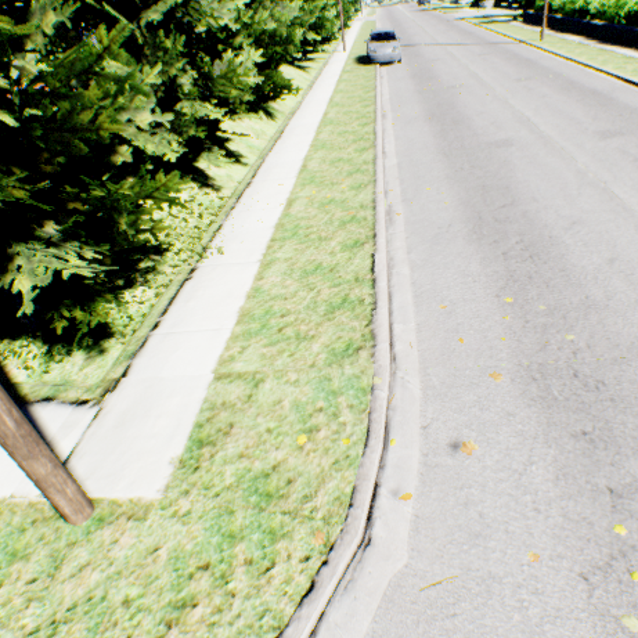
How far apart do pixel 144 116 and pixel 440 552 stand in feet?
21.1

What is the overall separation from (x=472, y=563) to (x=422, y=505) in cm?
57

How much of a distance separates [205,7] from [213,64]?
4.86 feet

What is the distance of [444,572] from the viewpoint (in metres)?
3.45

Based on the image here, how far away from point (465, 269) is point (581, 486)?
361 centimetres

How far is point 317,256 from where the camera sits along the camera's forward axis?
290 inches

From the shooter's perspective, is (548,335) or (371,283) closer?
(548,335)

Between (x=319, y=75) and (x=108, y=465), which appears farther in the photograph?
(x=319, y=75)

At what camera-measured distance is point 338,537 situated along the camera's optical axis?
3720 mm

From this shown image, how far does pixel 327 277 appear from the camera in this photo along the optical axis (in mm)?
6807

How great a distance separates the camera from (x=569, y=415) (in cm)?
429

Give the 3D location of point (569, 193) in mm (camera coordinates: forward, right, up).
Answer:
(8039, 4892, 2464)

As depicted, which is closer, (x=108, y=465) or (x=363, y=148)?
(x=108, y=465)

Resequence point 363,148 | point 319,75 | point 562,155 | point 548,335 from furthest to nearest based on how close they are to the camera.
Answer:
point 319,75 > point 363,148 > point 562,155 > point 548,335

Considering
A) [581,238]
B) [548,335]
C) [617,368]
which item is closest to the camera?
[617,368]

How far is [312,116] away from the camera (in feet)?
50.9

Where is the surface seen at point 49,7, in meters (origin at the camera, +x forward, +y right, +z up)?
(4.68, -2.84, 3.31)

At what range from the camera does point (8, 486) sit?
4.74 metres

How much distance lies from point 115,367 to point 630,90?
55.6 feet

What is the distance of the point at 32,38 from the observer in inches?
194

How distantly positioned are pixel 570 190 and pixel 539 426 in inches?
235

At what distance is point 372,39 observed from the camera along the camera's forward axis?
23.8m

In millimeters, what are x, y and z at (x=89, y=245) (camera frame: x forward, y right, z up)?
(5470, -2700, 901)
